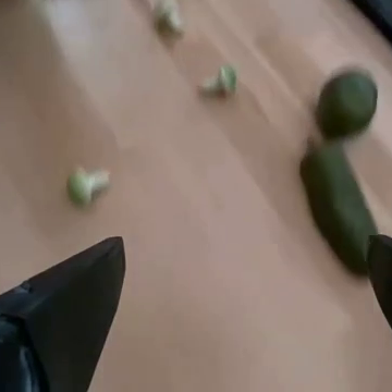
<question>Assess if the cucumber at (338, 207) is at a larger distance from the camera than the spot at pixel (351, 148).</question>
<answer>no</answer>
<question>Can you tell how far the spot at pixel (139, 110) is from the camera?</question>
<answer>Relative to the camera, the spot at pixel (139, 110) sits at a depth of 35.4 centimetres.</answer>
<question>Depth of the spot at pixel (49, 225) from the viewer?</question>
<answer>The depth of the spot at pixel (49, 225) is 30.5 centimetres.</answer>
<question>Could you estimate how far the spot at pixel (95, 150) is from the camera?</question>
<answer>The depth at the spot at pixel (95, 150) is 33.4 centimetres.</answer>
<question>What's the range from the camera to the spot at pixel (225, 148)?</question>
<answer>From the lens, the spot at pixel (225, 148) is about 34.7 centimetres away.</answer>
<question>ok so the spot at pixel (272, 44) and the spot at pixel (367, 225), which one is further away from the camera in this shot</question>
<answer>Out of the spot at pixel (272, 44) and the spot at pixel (367, 225), the one further from the camera is the spot at pixel (272, 44).</answer>
